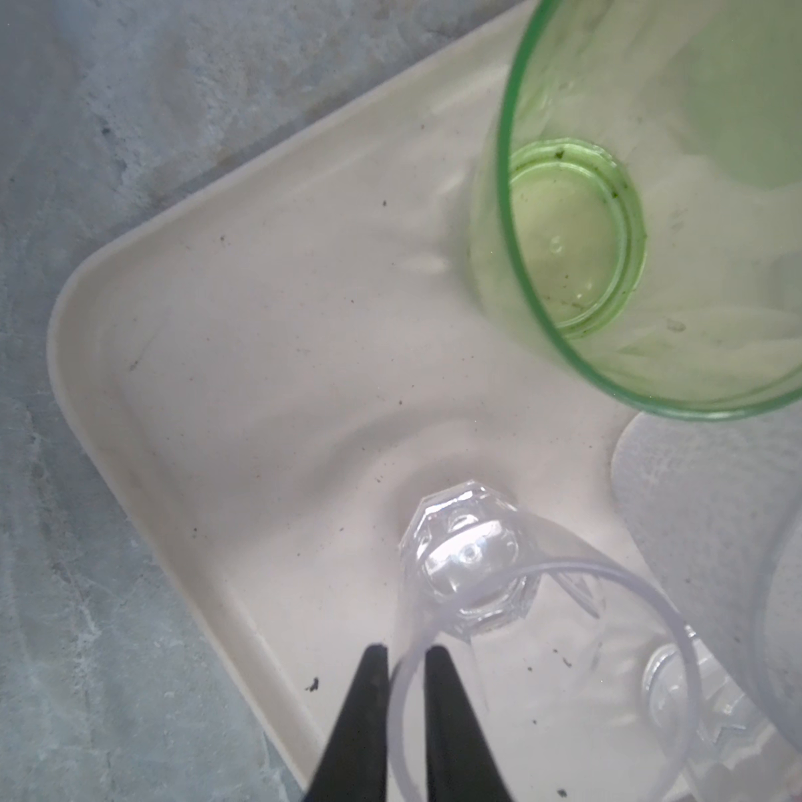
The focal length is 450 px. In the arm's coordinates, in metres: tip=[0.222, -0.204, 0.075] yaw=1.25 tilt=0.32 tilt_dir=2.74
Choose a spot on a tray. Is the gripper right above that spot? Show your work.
Tray: at (289, 379)
Where the gripper would land: (401, 540)
Gap right in the image: about -0.035 m
Gap up in the image: about 0.053 m
Image right, in the arm's axes = (cos(yaw), sin(yaw)) = (cos(1.25), sin(1.25)) = (0.315, 0.949)
Image up, in the arm's axes = (-sin(yaw), cos(yaw)) = (-0.949, 0.315)
Move = gap right * image right + gap up * image up = -0.035 * (0.315, 0.949) + 0.053 * (-0.949, 0.315) = (-0.061, -0.017) m
New position = tip + move = (0.222, -0.204) + (-0.061, -0.017) = (0.161, -0.221) m
Length of the move = sqrt((-0.061)^2 + (-0.017)^2) = 0.063 m
Lined up (within 0.02 m)? 0.063 >= 0.02, so no
